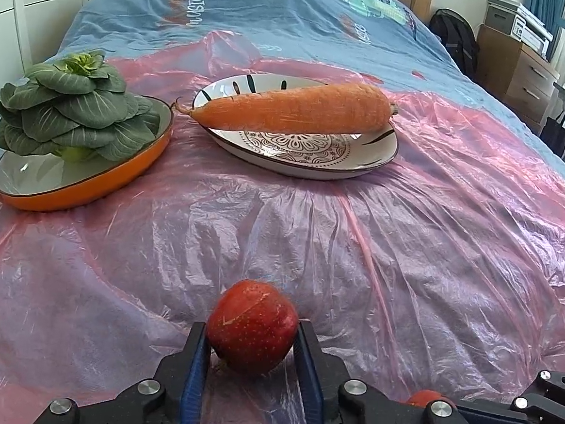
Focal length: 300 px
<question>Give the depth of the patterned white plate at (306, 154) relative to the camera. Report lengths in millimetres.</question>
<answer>Looks like 238 mm.</answer>
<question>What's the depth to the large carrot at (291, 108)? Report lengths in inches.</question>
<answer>Depth: 8.3 in.</answer>
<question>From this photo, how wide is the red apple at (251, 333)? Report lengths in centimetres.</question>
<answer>I'd put it at 3.3 cm.</answer>
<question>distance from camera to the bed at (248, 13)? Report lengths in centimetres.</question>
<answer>It's 65.2 cm away.</answer>
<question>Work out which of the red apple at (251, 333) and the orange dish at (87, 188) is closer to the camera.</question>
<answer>Going with the red apple.</answer>
